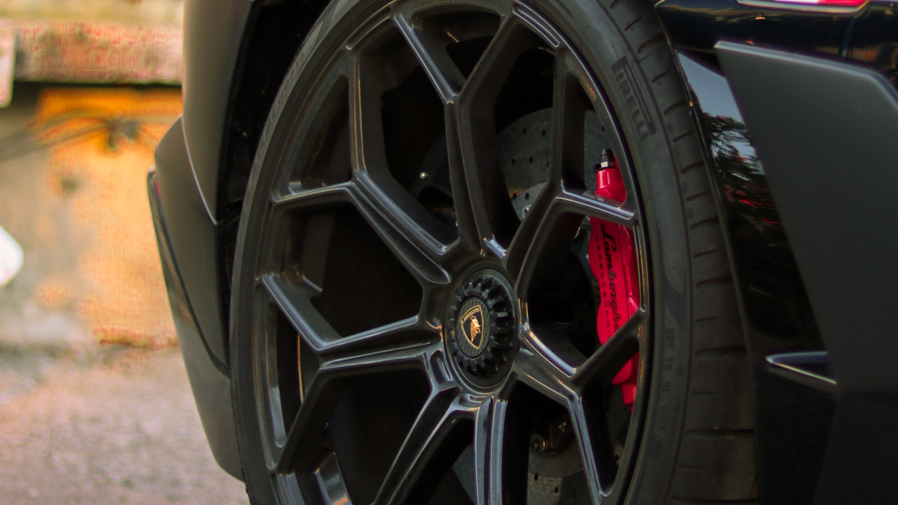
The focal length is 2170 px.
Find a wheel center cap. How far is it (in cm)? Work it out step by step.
Pixel: (480, 324)
Edges: (478, 376), (483, 272)
Span in pixels = √((483 - 478)² + (376 - 272)²) = 104 px
Real span ≈ 9.0 cm
Depth = focal length × real span / span in pixels = 2170 × 9.0 / 104 = 187.8 cm
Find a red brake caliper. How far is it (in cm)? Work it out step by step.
Pixel: (613, 272)
Edges: (605, 149), (629, 407)
Span in pixels = √((629 - 605)² + (407 - 149)²) = 259 px
Real span ≈ 22.1 cm
Depth = focal length × real span / span in pixels = 2170 × 22.1 / 259 = 185.2 cm
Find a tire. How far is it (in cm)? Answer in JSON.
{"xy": [526, 416], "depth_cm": 187.7}
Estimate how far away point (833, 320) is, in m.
1.599
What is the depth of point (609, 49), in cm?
175.6
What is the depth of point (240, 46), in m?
2.147
